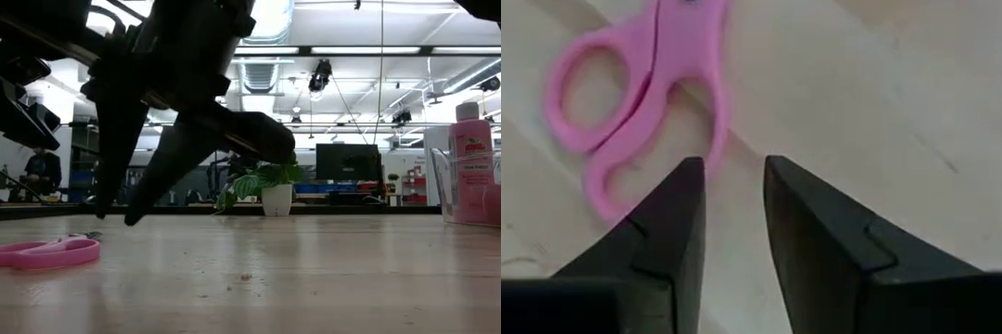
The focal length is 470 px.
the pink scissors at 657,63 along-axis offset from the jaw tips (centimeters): 2.8
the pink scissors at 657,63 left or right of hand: left
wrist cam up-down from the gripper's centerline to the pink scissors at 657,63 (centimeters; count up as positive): +2.1
